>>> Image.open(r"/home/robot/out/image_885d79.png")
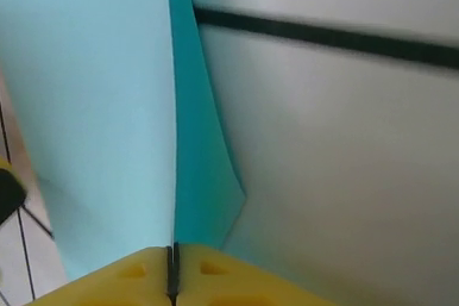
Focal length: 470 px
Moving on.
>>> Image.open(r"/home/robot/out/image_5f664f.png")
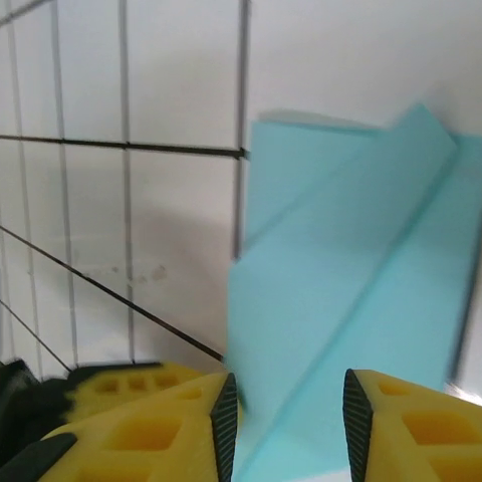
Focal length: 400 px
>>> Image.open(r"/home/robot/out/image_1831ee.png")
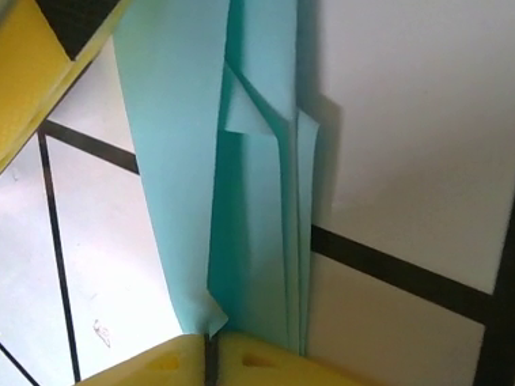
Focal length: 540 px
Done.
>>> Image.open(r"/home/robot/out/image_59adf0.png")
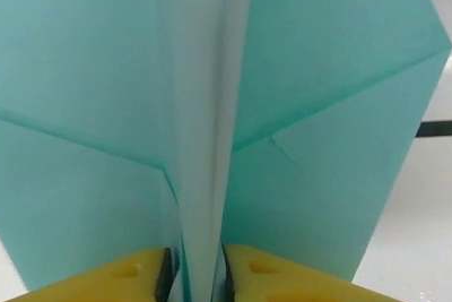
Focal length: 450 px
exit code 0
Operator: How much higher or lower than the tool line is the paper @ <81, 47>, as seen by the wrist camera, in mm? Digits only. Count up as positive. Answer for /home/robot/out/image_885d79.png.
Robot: 28
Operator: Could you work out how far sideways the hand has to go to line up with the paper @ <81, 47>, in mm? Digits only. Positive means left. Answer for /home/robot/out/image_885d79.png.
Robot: 25
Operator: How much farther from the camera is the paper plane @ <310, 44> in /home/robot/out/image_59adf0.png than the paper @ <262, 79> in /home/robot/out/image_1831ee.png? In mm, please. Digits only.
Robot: 38
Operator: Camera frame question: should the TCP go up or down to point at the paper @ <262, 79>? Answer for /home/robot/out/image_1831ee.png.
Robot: up
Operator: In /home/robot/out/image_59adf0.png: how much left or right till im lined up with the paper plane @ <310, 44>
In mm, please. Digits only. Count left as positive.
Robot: -28
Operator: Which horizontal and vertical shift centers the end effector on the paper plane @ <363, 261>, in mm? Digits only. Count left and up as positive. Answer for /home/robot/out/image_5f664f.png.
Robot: (-26, 7)
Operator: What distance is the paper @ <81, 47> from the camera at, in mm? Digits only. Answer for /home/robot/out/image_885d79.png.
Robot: 129
